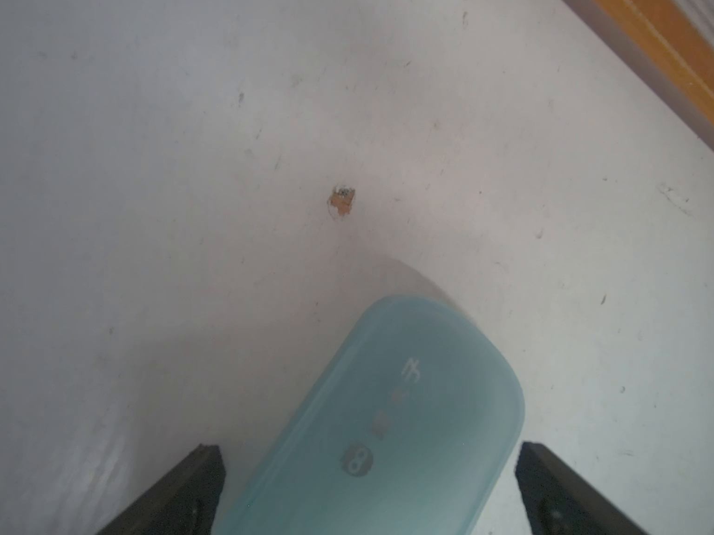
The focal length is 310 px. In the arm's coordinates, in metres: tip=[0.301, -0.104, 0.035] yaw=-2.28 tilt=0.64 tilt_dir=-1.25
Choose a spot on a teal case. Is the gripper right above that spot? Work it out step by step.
Teal case: at (391, 452)
Spot straight below the gripper: (341, 435)
Error right in the picture ≈ 0.018 m
Error up in the picture ≈ -0.007 m
Picture right, in the arm's axes = (cos(yaw), sin(yaw)) = (cos(-2.28), sin(-2.28)) = (-0.651, -0.759)
Picture up, in the arm's axes = (-sin(yaw), cos(yaw)) = (0.759, -0.651)
Move = error right · picture right + error up · picture up = 0.018 · (-0.651, -0.759) + (-0.007) · (0.759, -0.651) = (-0.017, -0.009) m
Goal = tip + move = (0.301, -0.104) + (-0.017, -0.009) = (0.284, -0.113) m
Distance to move = √((-0.017)² + (-0.009)²) = 0.019 m
Lined up (within 0.02 m)? 0.019 < 0.02, so yes
